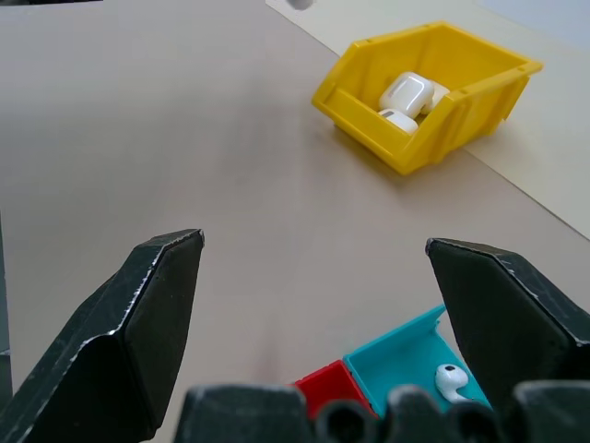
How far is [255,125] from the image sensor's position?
1.175 ft

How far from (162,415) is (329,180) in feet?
0.853

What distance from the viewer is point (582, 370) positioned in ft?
0.187

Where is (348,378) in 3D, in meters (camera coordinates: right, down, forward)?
(0.025, 0.067, 0.154)

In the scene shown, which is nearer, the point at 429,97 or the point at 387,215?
the point at 387,215

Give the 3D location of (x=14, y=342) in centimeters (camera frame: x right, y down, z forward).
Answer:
(-15.4, 6.8, 20.1)

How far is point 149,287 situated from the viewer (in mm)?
65

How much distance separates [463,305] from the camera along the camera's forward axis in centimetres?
8.4

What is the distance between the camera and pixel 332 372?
156 millimetres

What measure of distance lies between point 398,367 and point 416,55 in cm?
33.0

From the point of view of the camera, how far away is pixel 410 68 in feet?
1.286

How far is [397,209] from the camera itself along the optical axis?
29.3cm

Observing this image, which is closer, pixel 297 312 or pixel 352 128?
pixel 297 312

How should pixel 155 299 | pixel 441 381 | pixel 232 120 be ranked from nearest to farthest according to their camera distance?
pixel 155 299
pixel 441 381
pixel 232 120

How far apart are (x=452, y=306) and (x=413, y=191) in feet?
0.766

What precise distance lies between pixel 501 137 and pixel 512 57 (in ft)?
0.251

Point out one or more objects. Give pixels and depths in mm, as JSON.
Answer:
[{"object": "blue tray", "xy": [406, 363], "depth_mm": 192}]

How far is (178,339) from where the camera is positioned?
78mm
